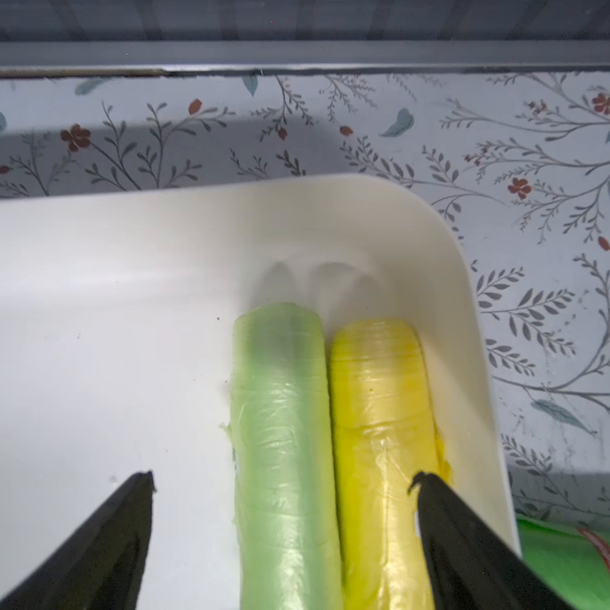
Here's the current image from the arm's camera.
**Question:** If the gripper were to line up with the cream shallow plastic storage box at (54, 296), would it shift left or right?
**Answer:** Easy: left.

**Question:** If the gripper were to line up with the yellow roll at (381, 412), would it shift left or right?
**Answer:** Easy: right.

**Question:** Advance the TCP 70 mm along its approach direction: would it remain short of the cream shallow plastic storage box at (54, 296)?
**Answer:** yep

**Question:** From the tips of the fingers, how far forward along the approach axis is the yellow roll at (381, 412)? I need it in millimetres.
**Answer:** About 58 mm, forward only.

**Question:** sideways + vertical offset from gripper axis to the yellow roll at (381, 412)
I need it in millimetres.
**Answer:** Move 42 mm right and 27 mm down.

